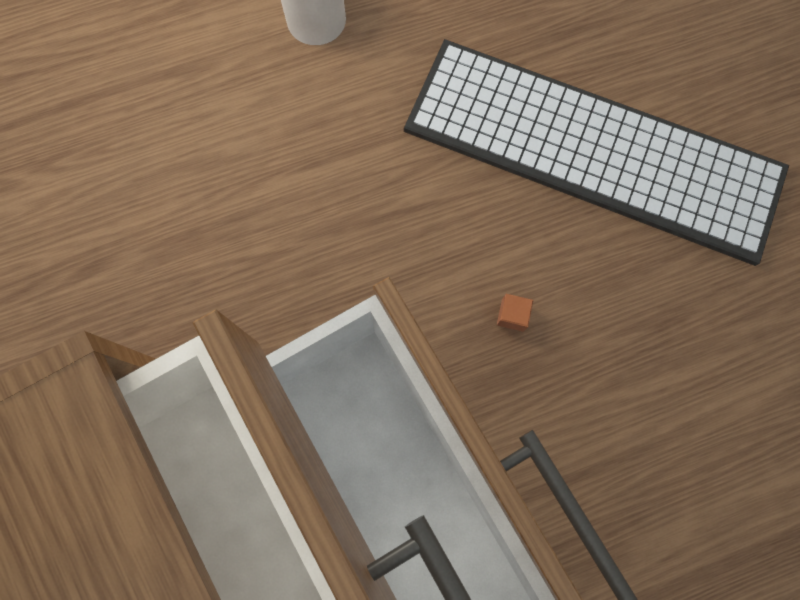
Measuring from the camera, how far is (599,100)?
765 millimetres

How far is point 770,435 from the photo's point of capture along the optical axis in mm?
692

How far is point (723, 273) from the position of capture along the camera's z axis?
73.4 cm

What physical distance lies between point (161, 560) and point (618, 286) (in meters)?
0.60

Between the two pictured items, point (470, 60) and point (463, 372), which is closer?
point (463, 372)

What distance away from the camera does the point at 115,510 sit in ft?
0.85

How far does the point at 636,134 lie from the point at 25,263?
2.370ft

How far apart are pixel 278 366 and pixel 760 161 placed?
2.069 ft

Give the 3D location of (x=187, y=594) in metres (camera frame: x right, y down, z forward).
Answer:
(-0.083, 0.115, 0.252)

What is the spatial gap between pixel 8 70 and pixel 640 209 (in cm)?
78.0

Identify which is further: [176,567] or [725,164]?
[725,164]

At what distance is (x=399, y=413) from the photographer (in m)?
0.47

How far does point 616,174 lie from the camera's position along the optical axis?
0.74m

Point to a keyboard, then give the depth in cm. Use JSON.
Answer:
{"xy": [600, 151], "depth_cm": 75.0}

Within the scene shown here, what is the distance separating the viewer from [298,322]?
2.362 feet

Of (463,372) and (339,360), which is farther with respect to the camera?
(463,372)

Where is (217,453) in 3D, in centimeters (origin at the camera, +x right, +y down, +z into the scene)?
(-10.3, 8.7, 36.4)

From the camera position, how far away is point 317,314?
0.72m
